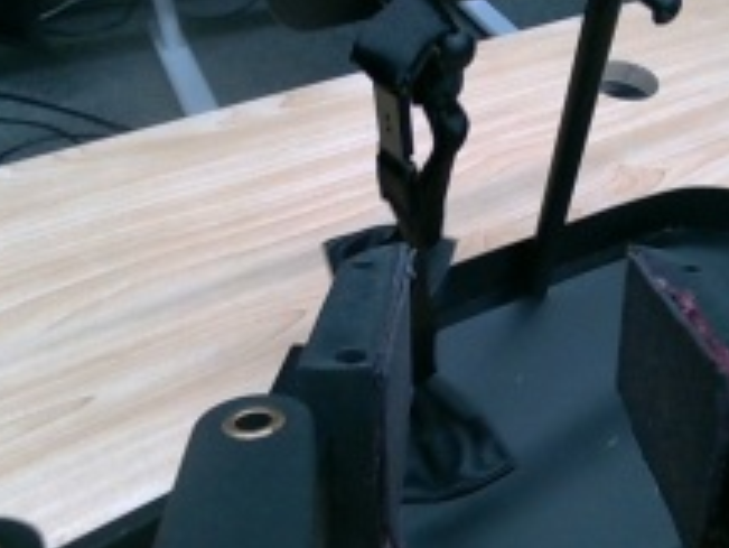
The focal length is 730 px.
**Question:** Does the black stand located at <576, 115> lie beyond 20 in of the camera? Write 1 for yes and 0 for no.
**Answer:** 0

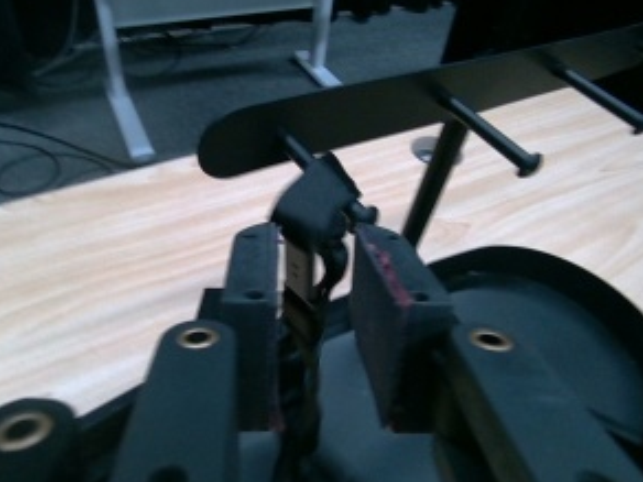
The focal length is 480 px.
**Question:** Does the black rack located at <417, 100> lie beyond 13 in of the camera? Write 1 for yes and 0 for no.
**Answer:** 0

